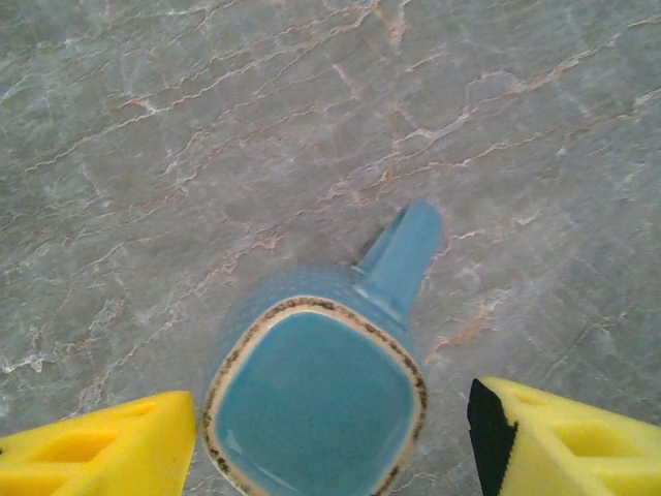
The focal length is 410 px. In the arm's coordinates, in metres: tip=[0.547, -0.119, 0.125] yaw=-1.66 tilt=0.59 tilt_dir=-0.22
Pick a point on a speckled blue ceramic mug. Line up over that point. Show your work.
Speckled blue ceramic mug: at (311, 392)
Where the gripper would land: (330, 397)
Offset right in the image ≈ -0.004 m
Offset up in the image ≈ 0.002 m
Image right, in the arm's axes = (cos(yaw), sin(yaw)) = (cos(-1.66), sin(-1.66)) = (-0.089, -0.996)
Image up, in the arm's axes = (-sin(yaw), cos(yaw)) = (0.996, -0.089)
Move = offset right × image right + offset up × image up = -0.004 × (-0.089, -0.996) + 0.002 × (0.996, -0.089) = (0.002, 0.004) m
New position = tip + move = (0.547, -0.119) + (0.002, 0.004) = (0.549, -0.115) m
Distance to move = √(0.002² + 0.004²) = 0.004 m
Lined up before moving (within 0.02 m)? 0.004 < 0.02, so yes
